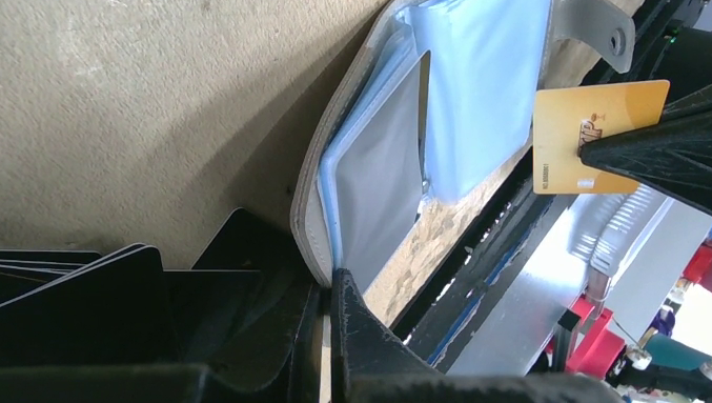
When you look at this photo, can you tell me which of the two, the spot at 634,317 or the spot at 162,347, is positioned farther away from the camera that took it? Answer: the spot at 634,317
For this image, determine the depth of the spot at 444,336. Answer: 12.9 inches
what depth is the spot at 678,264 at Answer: 90.6 inches
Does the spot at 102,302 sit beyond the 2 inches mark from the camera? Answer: yes
